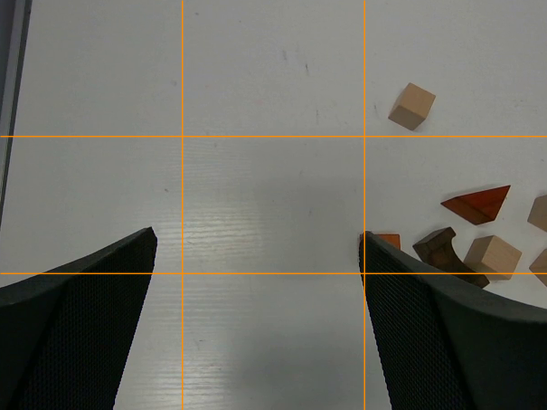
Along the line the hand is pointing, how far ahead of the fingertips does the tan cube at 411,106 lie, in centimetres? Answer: 21.1 cm forward.
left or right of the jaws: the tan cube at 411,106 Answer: My answer: right.
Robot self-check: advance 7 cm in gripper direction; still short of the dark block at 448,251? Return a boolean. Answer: true
